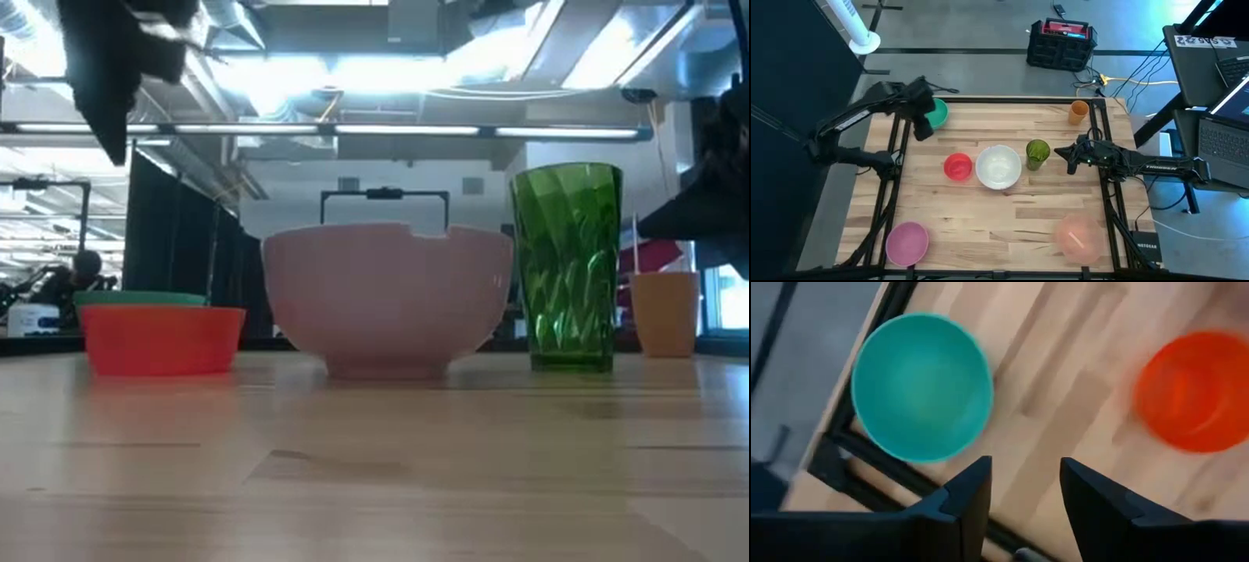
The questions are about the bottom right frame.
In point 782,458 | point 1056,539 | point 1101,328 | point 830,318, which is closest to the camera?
point 1101,328

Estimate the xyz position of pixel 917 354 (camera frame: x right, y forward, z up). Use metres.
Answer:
(-0.102, 0.302, 0.085)

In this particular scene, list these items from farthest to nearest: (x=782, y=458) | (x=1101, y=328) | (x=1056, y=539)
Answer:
1. (x=782, y=458)
2. (x=1056, y=539)
3. (x=1101, y=328)

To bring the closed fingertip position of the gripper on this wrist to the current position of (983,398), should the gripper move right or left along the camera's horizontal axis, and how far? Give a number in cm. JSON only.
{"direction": "left", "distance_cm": 3.2}

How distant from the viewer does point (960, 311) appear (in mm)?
296

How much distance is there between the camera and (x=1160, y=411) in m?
0.277

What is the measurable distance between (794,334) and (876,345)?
1.283 meters

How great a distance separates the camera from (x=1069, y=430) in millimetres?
296

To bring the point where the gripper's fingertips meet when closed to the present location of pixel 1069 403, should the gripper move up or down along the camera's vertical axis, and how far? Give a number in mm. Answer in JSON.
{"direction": "up", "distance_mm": 43}

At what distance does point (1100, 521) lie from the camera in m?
0.071

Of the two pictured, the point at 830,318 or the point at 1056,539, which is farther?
the point at 830,318

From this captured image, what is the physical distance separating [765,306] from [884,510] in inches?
56.31

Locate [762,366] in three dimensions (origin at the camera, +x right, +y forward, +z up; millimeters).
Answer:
(-1173, 1223, 286)

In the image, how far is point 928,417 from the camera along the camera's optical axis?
315 mm

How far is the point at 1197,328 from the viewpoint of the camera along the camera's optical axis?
257 millimetres

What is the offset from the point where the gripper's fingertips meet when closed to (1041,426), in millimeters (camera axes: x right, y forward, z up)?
(36, 192, 16)

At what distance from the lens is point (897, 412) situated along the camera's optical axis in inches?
11.79

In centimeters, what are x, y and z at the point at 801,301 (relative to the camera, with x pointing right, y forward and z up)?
(-92.0, 114.0, 56.3)

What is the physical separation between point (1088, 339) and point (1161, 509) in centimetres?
25.0

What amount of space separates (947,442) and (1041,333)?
16.4 cm

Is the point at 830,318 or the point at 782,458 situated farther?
the point at 782,458

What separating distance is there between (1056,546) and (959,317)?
0.310 metres

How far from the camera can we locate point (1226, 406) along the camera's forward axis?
264 millimetres

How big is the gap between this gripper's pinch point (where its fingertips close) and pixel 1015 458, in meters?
0.206

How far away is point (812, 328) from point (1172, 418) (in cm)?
144.7

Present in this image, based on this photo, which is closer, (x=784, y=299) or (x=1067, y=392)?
(x=1067, y=392)

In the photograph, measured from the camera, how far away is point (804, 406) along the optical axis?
122.0 cm
